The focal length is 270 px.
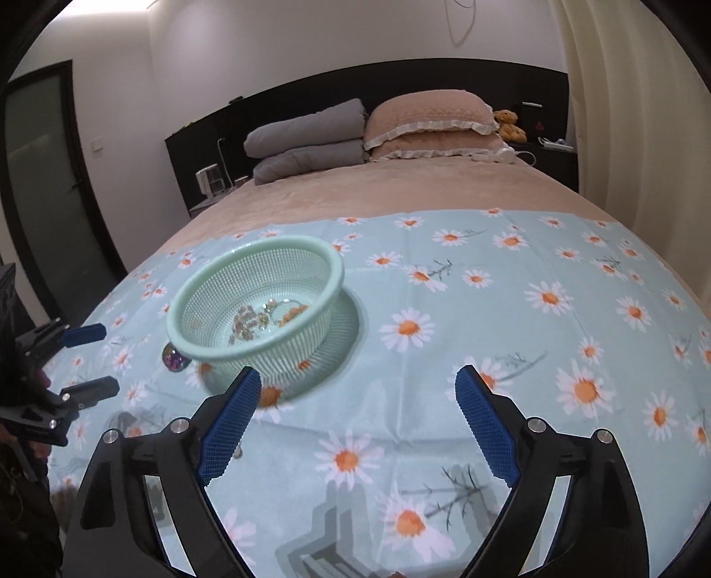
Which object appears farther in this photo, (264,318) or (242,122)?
(242,122)

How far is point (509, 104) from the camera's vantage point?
113.2 cm

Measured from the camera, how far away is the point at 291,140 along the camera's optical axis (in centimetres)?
116.5

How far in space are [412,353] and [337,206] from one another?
1.680 feet

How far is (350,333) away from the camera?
0.977 feet

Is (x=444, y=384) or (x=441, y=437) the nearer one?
(x=441, y=437)

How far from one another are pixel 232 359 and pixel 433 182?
28.78 inches

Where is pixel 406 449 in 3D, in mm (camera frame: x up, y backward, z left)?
(-119, -185, -40)

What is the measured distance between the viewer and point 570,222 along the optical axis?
1.377 ft

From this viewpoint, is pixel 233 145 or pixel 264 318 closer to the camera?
pixel 264 318

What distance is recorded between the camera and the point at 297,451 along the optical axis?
19.9cm

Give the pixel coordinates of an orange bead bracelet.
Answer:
(293, 314)

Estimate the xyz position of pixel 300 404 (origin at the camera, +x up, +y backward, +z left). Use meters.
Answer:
(-0.100, -0.234, 0.050)

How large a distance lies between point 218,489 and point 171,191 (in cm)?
238.8

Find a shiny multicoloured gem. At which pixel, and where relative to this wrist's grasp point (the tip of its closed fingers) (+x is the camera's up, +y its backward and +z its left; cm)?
(174, 358), offset (-4.4, -16.1, 23.2)

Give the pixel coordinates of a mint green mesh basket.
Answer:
(187,307)

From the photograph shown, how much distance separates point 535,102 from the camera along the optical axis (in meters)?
1.07

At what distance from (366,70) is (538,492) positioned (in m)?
1.79

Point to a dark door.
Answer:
(40, 178)

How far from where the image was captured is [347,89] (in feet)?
4.20

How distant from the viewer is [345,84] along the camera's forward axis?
126.4 centimetres
